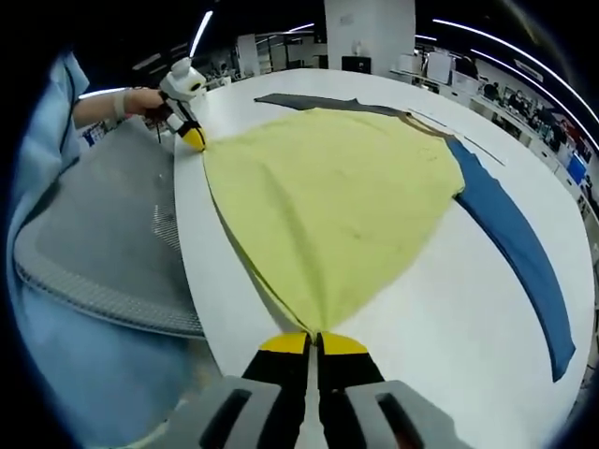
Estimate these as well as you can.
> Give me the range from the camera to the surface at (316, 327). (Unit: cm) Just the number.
11.9
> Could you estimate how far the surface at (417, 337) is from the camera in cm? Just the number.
10.8
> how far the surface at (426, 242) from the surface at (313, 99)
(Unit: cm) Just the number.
47.9
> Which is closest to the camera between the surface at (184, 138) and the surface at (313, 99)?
surface at (184, 138)
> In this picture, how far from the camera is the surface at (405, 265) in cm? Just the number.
13.9
